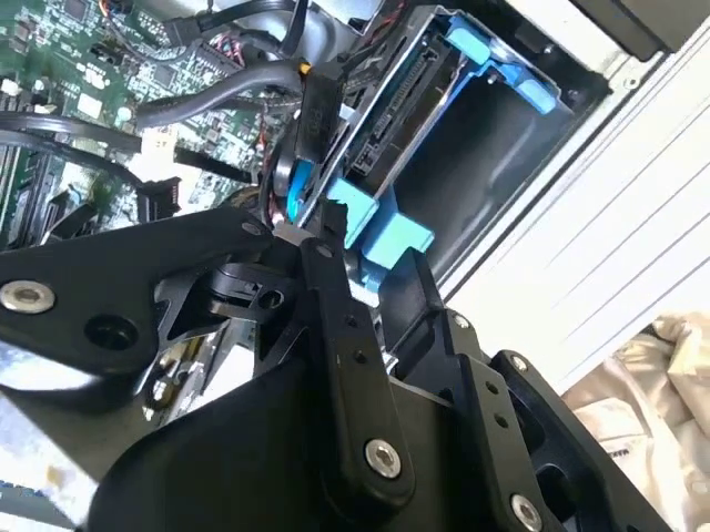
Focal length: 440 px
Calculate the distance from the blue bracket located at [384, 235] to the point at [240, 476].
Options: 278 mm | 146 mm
146 mm
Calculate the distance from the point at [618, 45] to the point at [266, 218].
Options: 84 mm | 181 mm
181 mm
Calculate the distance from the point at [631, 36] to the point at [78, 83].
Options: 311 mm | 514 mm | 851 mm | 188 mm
311 mm
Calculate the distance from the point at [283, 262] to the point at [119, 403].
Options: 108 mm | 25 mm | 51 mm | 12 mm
51 mm
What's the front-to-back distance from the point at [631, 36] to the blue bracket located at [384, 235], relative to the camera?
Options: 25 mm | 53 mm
53 mm
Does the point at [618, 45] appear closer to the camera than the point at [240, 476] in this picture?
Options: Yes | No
No
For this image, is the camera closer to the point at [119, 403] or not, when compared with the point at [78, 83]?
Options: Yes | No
Yes
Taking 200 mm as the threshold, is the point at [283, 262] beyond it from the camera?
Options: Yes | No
No
